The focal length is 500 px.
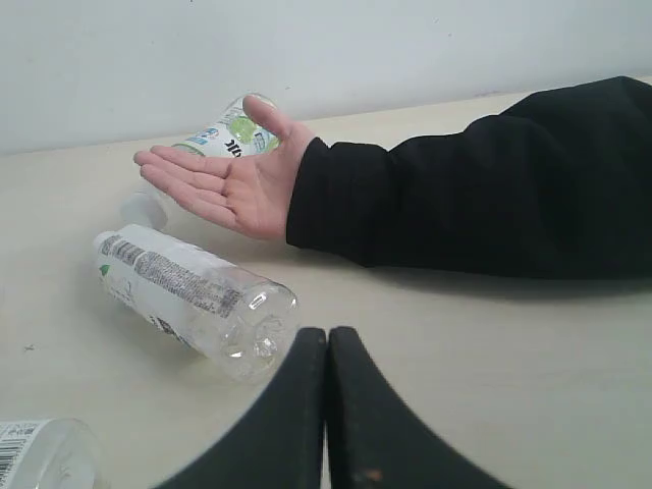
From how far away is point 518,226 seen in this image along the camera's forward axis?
318 millimetres

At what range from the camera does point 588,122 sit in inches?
12.00

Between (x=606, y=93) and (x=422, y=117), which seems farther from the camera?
(x=422, y=117)

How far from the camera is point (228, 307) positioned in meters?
0.30

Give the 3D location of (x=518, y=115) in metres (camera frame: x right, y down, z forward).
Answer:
(0.131, -0.074, 0.341)

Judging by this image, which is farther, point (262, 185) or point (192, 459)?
point (262, 185)

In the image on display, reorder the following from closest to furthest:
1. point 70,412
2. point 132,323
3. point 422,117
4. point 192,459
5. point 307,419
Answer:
point 307,419 → point 192,459 → point 70,412 → point 132,323 → point 422,117

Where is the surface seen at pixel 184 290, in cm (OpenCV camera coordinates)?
(-8.8, 4.1, 31.8)

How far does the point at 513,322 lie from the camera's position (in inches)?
13.50

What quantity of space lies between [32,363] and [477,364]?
0.33m

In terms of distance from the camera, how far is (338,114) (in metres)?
0.68

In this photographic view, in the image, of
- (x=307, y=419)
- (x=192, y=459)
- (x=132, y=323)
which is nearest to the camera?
(x=307, y=419)

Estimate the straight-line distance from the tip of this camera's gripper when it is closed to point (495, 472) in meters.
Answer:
0.20

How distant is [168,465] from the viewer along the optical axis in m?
0.30

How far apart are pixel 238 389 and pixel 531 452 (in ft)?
0.59

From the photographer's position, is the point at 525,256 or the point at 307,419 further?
the point at 525,256

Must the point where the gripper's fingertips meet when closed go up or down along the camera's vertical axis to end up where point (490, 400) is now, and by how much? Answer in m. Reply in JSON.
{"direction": "down", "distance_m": 0.072}

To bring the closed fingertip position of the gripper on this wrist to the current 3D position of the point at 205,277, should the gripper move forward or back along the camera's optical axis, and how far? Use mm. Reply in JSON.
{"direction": "forward", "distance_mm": 200}

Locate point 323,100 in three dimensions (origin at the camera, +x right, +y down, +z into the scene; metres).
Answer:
(-0.001, -0.166, 0.666)

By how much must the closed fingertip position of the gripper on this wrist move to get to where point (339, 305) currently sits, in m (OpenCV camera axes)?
(0.012, 0.029, 0.261)

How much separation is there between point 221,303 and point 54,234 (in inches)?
12.92

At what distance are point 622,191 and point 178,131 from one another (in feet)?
1.90

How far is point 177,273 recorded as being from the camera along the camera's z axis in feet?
1.09

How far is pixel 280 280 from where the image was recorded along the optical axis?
0.41 meters

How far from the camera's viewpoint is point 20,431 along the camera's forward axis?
26.3cm

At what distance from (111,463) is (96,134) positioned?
0.54m

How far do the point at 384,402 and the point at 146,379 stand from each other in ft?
1.03
